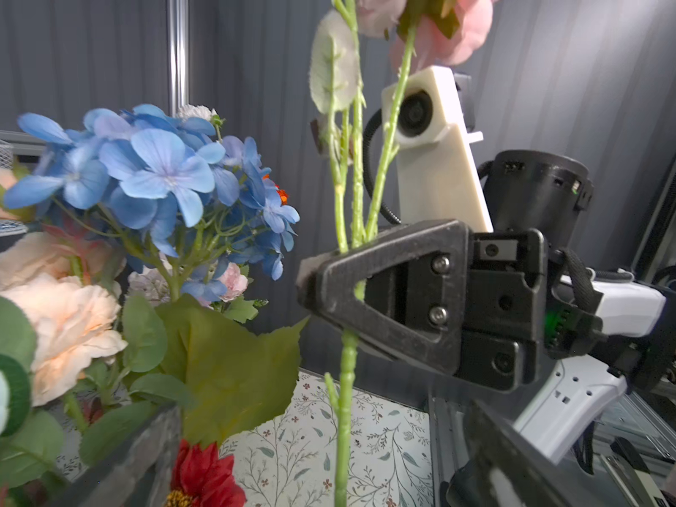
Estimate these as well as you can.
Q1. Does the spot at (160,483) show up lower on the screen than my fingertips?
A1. yes

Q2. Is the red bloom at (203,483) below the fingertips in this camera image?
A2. yes

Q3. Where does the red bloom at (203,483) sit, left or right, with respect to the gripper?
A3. left

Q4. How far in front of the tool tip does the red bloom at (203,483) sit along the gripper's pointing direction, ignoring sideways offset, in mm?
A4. 33

